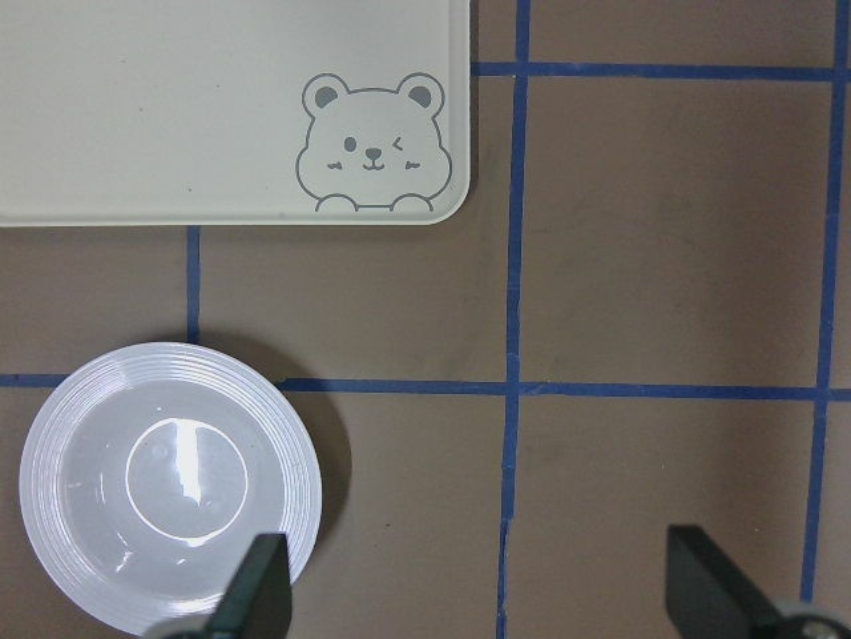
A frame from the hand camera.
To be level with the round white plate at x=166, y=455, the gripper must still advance 30.5 cm.
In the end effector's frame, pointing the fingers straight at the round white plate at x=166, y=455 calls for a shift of 21.3 cm to the left and 8.1 cm down.
